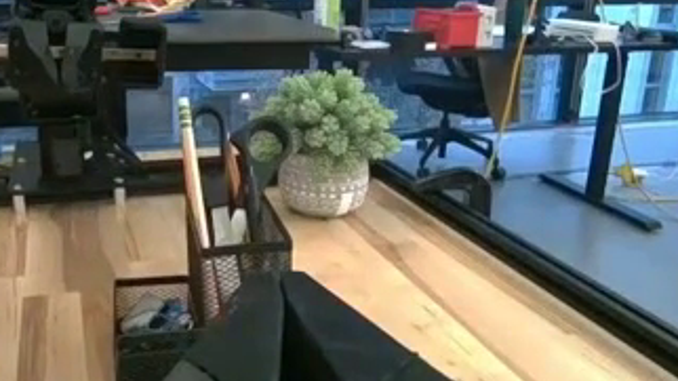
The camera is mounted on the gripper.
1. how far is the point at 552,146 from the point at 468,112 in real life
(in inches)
Approximately 33.7 in.
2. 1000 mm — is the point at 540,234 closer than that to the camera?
No
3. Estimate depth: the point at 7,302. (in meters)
About 0.485 m from the camera.
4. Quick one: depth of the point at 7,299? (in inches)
It's about 19.2 in away.
